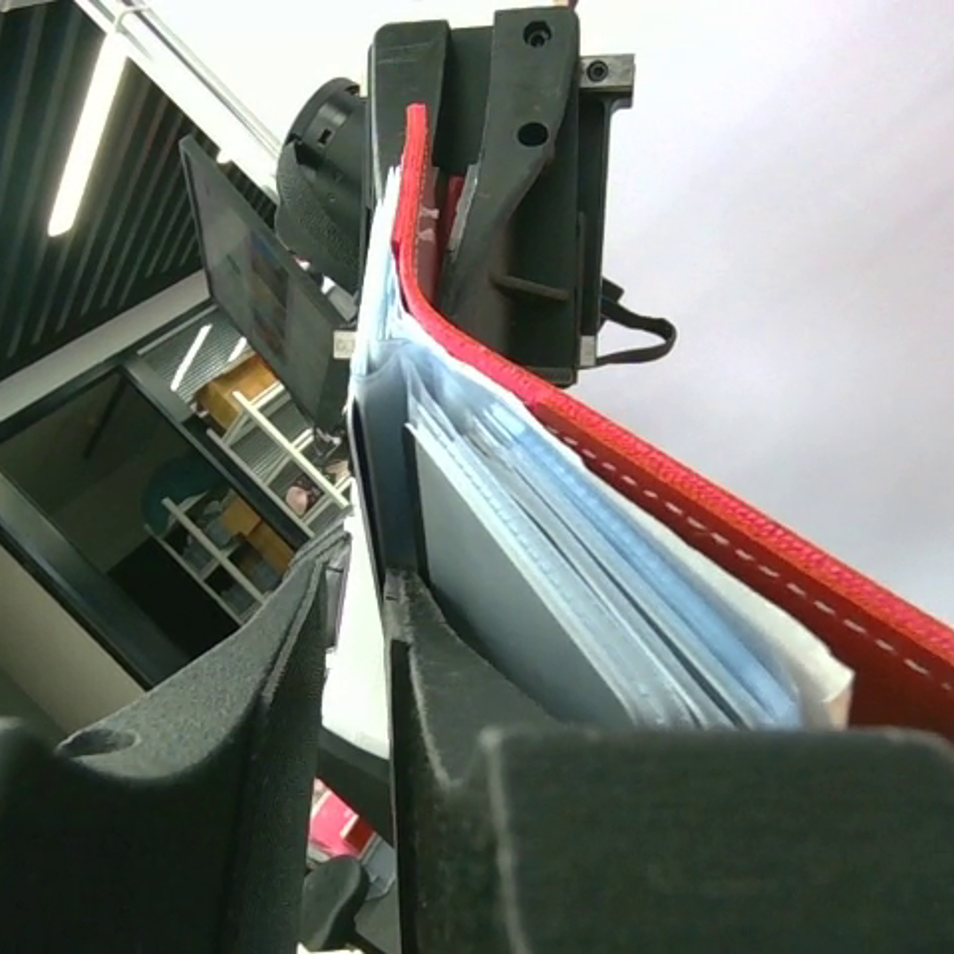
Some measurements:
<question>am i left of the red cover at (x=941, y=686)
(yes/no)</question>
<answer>yes</answer>
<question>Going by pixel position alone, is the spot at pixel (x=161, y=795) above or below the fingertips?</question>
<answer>below</answer>
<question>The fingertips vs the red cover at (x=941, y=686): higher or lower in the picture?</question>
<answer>higher</answer>
